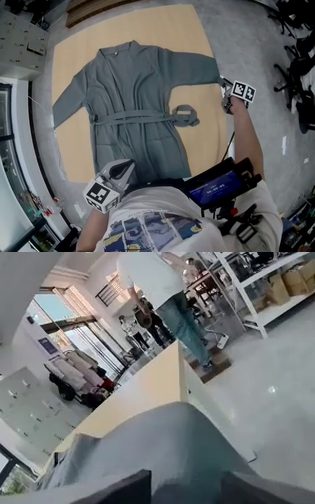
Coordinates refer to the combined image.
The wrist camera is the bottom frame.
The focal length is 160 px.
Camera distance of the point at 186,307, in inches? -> about 67.7in
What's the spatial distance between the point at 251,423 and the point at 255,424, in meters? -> about 0.037m
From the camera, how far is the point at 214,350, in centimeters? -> about 198.3cm
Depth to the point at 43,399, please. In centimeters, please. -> about 218.2cm
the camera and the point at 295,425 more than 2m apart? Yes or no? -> no
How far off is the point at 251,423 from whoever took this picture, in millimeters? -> about 966mm
